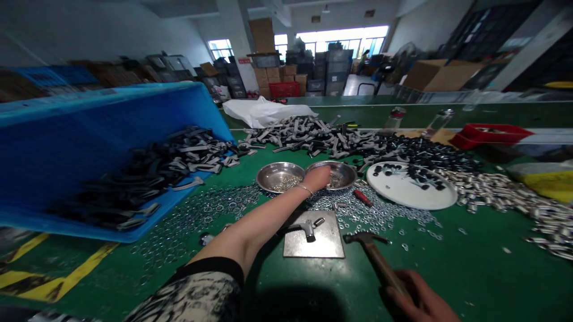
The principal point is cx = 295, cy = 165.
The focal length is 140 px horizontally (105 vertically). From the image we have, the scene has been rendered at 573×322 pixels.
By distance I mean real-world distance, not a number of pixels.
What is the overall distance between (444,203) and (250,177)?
69.6 cm

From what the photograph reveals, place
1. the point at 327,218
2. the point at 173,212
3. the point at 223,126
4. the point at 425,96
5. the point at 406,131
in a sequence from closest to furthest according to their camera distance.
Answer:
the point at 327,218
the point at 173,212
the point at 223,126
the point at 406,131
the point at 425,96

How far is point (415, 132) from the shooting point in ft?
2.75

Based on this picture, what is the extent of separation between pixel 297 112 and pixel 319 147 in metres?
0.50

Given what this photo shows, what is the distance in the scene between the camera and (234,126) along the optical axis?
4.154 ft

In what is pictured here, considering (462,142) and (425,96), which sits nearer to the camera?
(462,142)

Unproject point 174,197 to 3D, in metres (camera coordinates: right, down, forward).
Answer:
(-0.448, 0.156, 0.517)

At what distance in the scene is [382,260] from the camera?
12.25 inches

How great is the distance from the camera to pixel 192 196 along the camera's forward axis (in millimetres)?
523

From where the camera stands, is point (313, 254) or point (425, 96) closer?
point (313, 254)

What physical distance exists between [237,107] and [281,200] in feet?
3.46

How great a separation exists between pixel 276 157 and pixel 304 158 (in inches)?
5.59

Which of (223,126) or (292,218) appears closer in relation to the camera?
(292,218)

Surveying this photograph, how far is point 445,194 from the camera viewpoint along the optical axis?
18.61 inches

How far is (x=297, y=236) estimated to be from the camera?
14.64 inches

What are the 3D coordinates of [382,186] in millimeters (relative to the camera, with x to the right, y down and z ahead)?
(317, 101, 507)

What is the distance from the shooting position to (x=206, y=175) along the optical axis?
24.11 inches

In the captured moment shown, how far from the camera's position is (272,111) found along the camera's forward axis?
35.64 inches

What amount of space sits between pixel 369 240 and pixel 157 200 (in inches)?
27.41

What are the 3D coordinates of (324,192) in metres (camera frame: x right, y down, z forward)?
(0.104, 0.124, 0.503)

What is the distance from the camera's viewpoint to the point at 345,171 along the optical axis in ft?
1.73

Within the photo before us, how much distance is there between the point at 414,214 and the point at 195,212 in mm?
699

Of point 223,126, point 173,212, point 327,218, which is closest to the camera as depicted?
point 327,218
